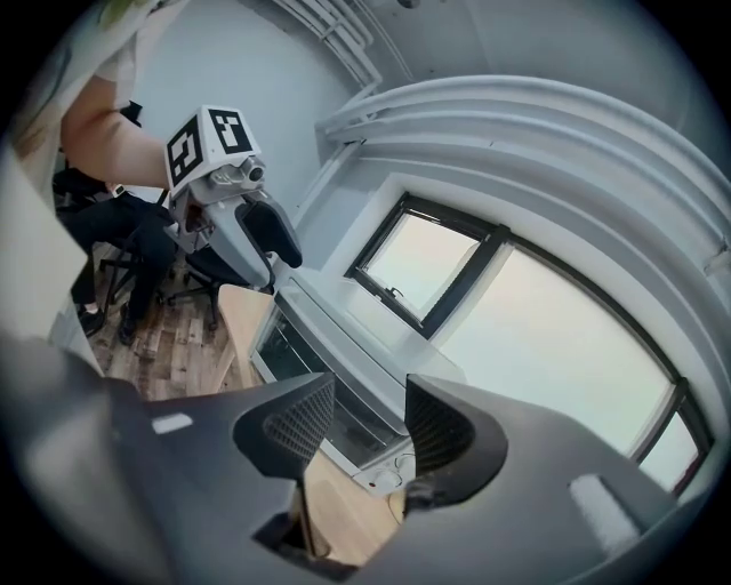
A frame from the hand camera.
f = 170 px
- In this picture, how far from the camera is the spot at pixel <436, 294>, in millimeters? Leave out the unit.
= 1153
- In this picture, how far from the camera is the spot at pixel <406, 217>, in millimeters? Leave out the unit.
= 1483
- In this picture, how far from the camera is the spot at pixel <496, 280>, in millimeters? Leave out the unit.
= 947
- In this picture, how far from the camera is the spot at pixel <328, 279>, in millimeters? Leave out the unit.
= 373
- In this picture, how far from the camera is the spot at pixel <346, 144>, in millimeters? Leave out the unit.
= 1529
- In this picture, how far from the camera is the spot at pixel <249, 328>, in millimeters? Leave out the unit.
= 440
